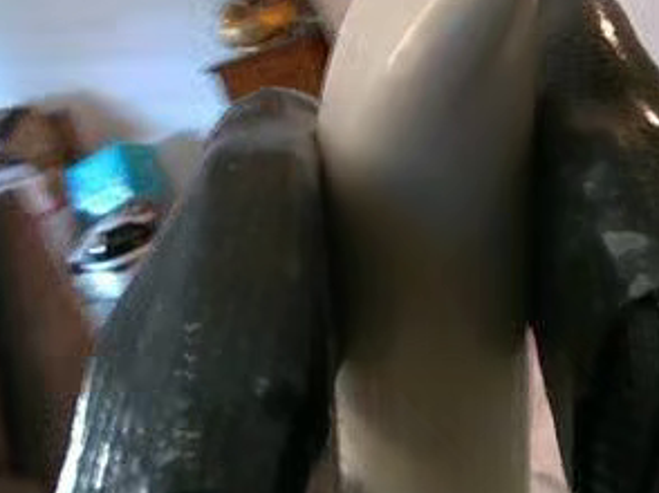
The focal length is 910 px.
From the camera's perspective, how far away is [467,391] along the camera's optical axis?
0.088m

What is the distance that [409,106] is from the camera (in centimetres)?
6.8

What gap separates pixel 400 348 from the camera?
0.085 metres

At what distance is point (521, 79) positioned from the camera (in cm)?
6.9

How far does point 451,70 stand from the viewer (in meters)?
0.066

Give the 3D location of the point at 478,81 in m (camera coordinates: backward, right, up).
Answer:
(-0.067, 0.011, 0.012)

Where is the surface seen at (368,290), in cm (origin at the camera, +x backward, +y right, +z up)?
(-8.2, 0.4, -0.4)

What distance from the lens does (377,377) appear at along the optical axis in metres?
0.089

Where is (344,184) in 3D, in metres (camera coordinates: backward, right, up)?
(-0.076, 0.001, 0.005)

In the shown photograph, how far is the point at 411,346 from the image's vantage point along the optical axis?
0.085 meters

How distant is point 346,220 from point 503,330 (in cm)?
1.9

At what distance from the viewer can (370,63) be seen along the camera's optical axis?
0.071 metres

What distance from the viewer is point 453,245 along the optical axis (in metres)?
0.076
